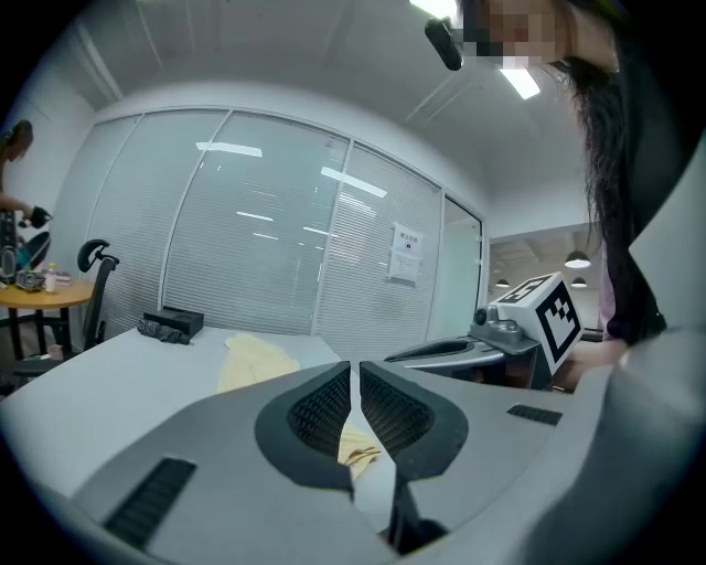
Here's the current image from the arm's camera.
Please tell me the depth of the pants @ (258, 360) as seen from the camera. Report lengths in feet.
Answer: 1.8
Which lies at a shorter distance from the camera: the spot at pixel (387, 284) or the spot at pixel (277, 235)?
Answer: spot at pixel (277, 235)
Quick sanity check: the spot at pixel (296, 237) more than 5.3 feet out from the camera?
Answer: No
